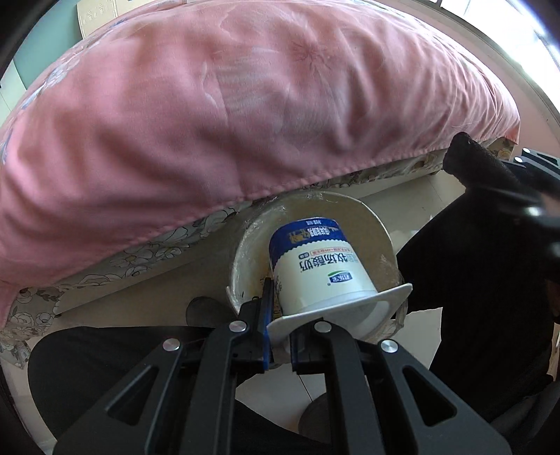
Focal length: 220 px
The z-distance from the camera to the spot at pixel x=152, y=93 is 8.8 centimetres.
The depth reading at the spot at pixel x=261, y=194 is 19.3 centimetres.
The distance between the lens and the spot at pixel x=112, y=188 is 10.6 centimetres.
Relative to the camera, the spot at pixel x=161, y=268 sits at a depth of 48.3 centimetres.
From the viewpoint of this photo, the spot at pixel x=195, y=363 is 6.3 centimetres away.
